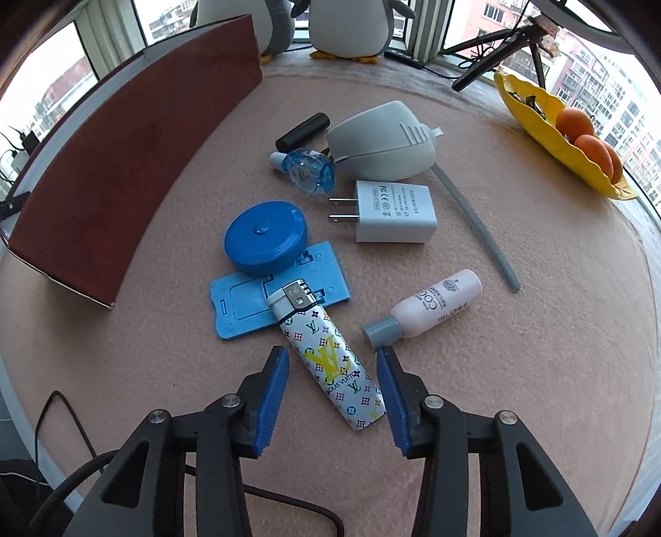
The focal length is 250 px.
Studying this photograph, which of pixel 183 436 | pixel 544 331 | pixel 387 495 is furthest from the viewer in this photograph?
pixel 544 331

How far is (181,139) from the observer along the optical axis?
162 mm

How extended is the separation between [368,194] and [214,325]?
118mm

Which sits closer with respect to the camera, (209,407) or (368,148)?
(209,407)

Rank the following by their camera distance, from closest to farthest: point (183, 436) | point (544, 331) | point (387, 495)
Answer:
point (183, 436) → point (387, 495) → point (544, 331)

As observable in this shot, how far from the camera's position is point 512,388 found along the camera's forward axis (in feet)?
0.40

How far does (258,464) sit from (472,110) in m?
0.40

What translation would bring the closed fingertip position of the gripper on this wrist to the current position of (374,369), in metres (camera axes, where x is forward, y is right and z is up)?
(0.001, 0.022, -0.007)

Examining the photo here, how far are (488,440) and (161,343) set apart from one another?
17.5cm

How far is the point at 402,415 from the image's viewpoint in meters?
0.07

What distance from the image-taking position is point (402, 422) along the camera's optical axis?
70 mm

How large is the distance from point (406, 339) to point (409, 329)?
0.050 ft

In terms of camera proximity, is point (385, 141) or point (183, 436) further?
point (385, 141)

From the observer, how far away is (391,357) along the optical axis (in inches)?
4.04

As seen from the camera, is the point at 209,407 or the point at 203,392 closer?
the point at 209,407

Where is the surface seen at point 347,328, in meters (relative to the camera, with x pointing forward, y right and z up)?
(0.138, 0.009, -0.022)

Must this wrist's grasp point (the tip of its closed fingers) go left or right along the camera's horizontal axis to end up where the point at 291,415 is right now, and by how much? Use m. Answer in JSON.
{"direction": "left", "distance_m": 0.022}

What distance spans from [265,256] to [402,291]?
80 millimetres

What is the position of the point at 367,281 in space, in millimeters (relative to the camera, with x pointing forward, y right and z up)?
(147, 21, 3)

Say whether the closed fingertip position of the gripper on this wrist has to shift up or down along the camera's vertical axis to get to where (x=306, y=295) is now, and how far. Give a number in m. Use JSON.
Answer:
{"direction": "up", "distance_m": 0.032}

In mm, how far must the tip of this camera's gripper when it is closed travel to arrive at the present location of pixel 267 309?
44

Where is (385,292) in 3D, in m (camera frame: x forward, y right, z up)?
(0.145, 0.031, -0.003)

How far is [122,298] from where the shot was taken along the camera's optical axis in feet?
0.46

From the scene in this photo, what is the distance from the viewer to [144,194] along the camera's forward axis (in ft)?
0.48

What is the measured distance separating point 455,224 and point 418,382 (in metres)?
0.12

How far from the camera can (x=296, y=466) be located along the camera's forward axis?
0.365 feet

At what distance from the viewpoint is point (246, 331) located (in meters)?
0.13
